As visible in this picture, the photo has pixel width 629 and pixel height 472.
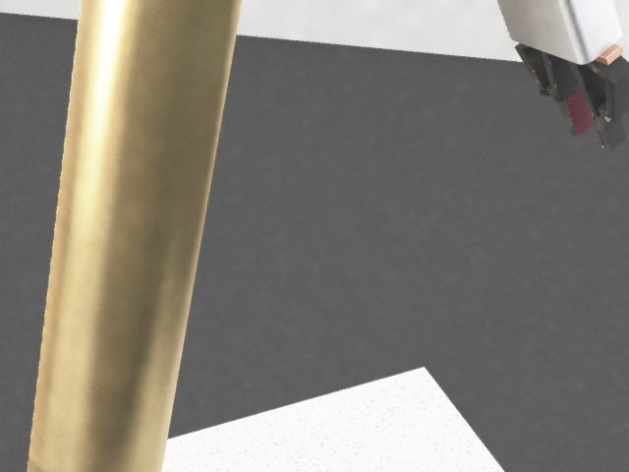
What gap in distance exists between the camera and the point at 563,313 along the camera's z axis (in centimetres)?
277.8

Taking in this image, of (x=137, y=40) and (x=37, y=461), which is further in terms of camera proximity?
(x=37, y=461)

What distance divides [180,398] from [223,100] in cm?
184.5

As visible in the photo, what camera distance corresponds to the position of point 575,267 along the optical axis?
289.7 centimetres

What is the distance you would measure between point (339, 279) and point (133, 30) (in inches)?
84.99

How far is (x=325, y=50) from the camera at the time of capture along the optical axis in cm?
359.5

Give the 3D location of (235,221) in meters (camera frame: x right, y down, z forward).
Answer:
(-0.163, -0.029, 2.988)

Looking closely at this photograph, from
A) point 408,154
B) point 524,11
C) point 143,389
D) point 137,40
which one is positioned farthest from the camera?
point 408,154

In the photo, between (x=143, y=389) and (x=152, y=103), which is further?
(x=143, y=389)

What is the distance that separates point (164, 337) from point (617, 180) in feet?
8.17

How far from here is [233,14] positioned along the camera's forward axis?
716 mm

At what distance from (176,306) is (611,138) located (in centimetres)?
37.8

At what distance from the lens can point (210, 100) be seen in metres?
0.73

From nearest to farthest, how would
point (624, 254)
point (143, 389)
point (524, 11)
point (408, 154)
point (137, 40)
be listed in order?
point (137, 40)
point (143, 389)
point (524, 11)
point (624, 254)
point (408, 154)

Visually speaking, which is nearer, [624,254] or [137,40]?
[137,40]

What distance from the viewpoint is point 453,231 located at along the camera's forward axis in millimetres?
2985

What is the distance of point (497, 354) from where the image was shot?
2672 millimetres

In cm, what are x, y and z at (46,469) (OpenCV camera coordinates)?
(-15.4, 13.4, 83.1)

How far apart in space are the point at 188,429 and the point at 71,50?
137.9cm

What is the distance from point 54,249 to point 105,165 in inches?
2.89

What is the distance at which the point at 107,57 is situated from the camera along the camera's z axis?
27.77 inches

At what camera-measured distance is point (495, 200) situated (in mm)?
3084

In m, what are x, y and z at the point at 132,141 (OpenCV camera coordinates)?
(-0.091, -0.047, 0.721)
